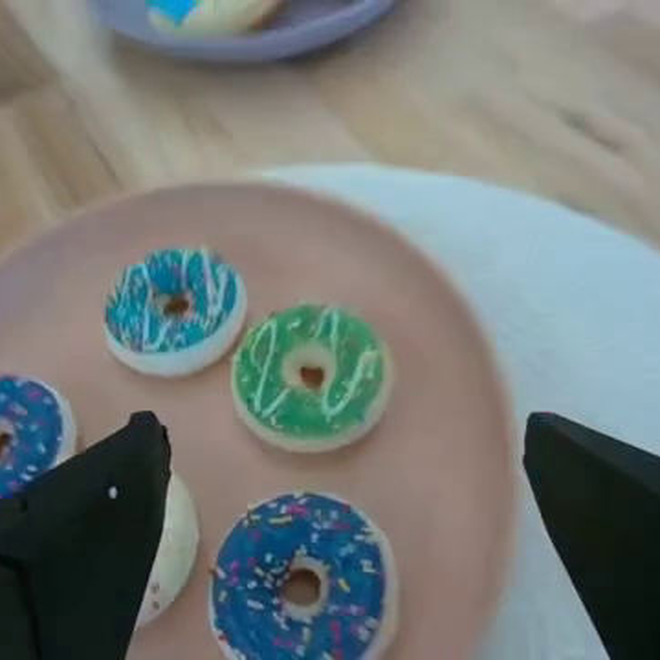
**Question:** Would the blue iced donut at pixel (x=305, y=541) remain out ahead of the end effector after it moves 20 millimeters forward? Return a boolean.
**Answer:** True

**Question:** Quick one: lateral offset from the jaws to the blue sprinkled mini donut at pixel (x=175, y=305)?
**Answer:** Left by 48 millimeters.

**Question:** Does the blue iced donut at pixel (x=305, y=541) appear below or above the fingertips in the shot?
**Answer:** Below.

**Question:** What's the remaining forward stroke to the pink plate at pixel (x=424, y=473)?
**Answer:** 54 millimeters.

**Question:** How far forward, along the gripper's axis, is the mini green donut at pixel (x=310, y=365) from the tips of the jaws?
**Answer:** 79 millimeters.

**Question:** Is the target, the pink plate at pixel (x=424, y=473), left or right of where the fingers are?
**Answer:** Right.

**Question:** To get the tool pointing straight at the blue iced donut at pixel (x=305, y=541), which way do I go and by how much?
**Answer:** Left by 6 millimeters, down by 52 millimeters.

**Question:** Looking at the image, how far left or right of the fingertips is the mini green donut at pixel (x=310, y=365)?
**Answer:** Left by 3 millimeters.

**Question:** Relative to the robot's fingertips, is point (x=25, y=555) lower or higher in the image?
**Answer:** Lower.

